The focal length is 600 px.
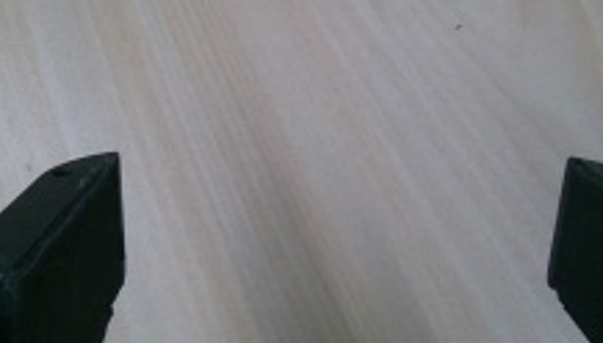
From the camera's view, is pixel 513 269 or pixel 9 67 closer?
pixel 513 269

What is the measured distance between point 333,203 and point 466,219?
35mm

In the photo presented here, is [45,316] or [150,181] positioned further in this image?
[150,181]

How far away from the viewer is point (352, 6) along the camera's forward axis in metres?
0.180

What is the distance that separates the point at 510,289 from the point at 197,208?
0.083m

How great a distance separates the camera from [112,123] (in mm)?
170

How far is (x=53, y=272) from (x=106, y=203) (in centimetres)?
1.8

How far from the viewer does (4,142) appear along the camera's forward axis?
170 mm

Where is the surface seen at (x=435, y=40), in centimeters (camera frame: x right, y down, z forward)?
(3.9, -3.8, 17.5)

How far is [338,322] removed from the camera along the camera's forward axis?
0.152 meters

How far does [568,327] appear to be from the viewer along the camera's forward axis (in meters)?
0.150

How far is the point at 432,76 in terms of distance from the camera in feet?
0.564

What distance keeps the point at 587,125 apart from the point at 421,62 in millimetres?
48

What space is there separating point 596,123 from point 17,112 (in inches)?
6.44

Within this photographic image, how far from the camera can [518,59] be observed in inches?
6.79

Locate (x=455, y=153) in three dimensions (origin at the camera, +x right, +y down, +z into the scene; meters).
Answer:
(0.041, -0.005, 0.165)

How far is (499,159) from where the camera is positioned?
16.4 cm

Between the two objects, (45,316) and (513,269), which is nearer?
(45,316)

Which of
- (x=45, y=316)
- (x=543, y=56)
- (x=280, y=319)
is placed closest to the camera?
(x=45, y=316)

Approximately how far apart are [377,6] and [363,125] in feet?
0.127

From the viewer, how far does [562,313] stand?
15.1cm

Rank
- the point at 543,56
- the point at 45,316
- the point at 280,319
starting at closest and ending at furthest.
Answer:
the point at 45,316 → the point at 280,319 → the point at 543,56

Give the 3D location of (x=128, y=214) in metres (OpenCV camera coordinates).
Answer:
(-0.047, 0.012, 0.162)
